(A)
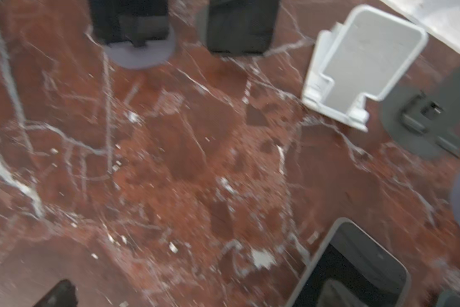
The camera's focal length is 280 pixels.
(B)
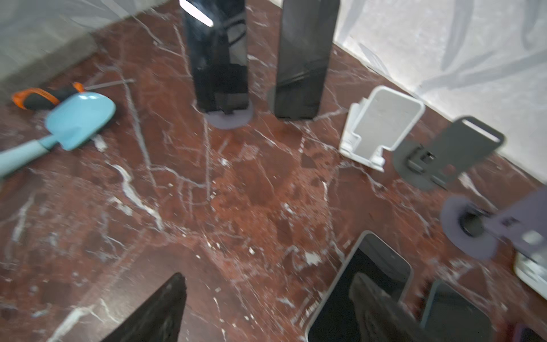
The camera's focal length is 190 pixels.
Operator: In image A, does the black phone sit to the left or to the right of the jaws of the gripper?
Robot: Right.
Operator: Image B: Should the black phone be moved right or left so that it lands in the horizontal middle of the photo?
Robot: Left.
